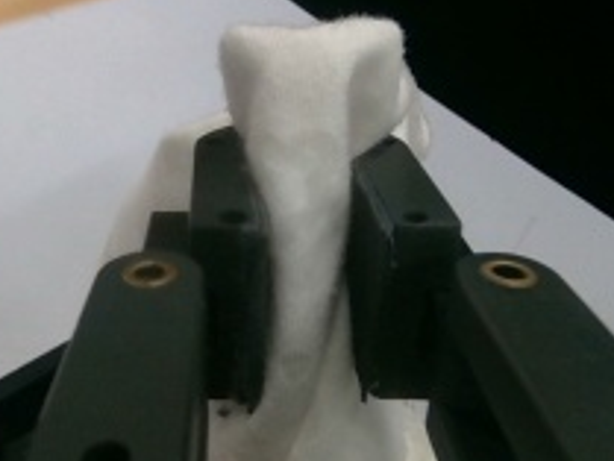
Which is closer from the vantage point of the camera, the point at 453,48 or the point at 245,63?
the point at 245,63

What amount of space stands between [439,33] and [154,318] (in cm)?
100.0

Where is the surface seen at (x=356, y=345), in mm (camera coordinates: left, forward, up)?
(-7, 98, -18)

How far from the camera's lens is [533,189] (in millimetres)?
443

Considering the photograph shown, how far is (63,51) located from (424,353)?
0.322 metres

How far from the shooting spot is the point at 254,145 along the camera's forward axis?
99 millimetres

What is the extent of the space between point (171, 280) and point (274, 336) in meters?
0.026

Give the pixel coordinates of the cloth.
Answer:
[304, 183]

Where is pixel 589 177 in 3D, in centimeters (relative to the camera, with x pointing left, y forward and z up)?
(-40.5, 96.1, 7.6)

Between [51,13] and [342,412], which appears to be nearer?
[342,412]

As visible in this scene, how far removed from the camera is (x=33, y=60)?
0.333 meters

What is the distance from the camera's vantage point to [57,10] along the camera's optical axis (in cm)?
37.5

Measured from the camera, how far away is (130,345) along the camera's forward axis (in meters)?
0.065

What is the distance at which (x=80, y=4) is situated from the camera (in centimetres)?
39.0

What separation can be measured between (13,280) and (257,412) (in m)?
0.173

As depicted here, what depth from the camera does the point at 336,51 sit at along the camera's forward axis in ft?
0.329

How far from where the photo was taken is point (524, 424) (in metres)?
0.063

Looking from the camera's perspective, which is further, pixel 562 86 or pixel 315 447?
pixel 562 86
